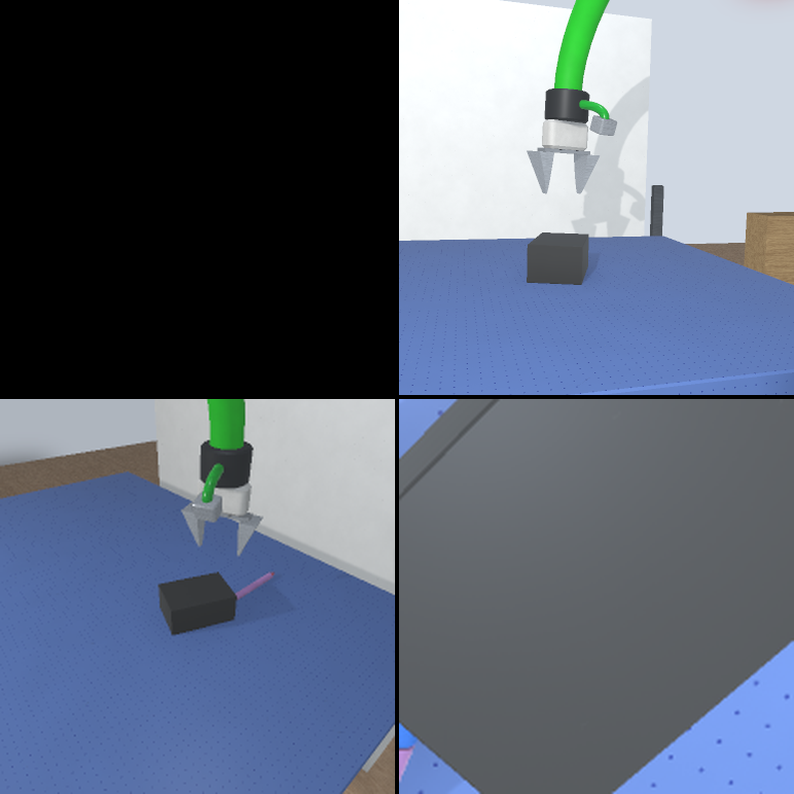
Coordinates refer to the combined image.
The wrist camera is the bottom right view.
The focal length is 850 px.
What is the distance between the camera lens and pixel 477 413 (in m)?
0.161

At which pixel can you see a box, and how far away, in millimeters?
(628, 511), 172 millimeters

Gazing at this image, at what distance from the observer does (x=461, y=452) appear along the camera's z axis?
6.36 inches

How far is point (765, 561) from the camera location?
0.180m

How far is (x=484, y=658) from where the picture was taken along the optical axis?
0.578 ft

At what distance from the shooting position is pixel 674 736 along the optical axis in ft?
0.623

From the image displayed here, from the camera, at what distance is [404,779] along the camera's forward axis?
245 millimetres

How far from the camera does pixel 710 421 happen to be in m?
0.169

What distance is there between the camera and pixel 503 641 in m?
0.176
